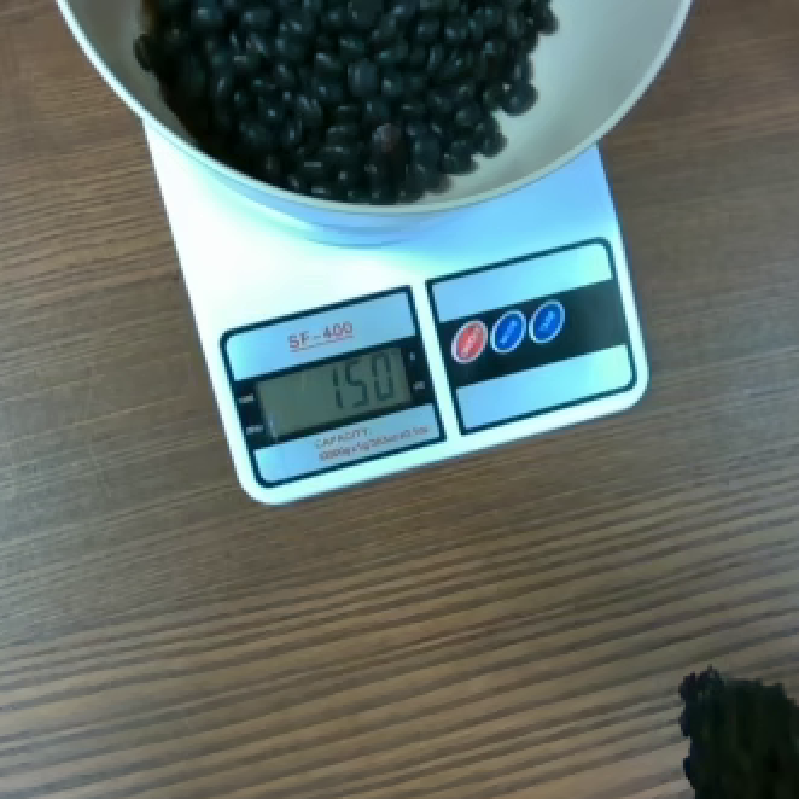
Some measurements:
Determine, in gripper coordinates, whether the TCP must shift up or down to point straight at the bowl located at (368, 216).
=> up
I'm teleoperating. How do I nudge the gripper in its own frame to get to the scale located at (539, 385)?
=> right: 2.7 inches / down: 1.3 inches / forward: 7.4 inches
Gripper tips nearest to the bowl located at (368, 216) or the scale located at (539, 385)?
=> the bowl
